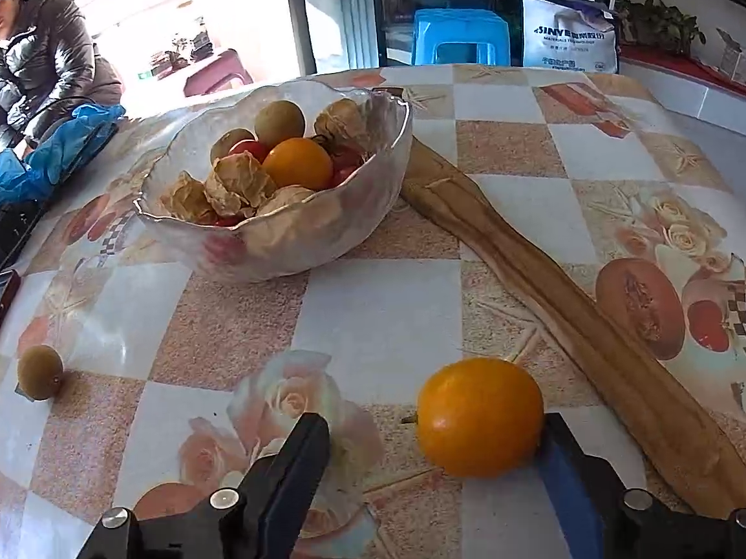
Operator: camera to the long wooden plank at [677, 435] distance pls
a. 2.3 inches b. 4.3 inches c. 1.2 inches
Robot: b.
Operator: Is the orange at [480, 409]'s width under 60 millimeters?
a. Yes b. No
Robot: a.
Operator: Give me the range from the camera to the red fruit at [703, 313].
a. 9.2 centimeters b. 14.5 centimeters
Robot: b.
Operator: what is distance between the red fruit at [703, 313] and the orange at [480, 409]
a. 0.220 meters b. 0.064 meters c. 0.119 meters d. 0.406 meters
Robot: c.
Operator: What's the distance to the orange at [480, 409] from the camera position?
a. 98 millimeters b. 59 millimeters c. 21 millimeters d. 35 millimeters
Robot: a.
